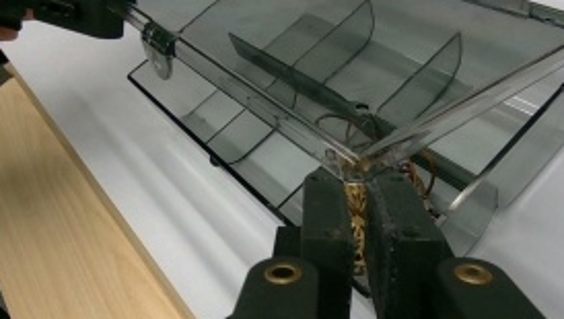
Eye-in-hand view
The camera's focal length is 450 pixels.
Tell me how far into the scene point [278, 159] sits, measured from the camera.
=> 23.1 centimetres
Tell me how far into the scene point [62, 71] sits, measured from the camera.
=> 37.1 centimetres
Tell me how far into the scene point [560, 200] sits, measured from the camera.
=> 16.7 centimetres
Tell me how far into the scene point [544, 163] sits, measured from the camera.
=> 17.5 centimetres
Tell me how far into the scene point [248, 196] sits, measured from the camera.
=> 22.6 centimetres
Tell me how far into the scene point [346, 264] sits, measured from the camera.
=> 7.1 centimetres
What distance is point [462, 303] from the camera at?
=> 5.7 centimetres
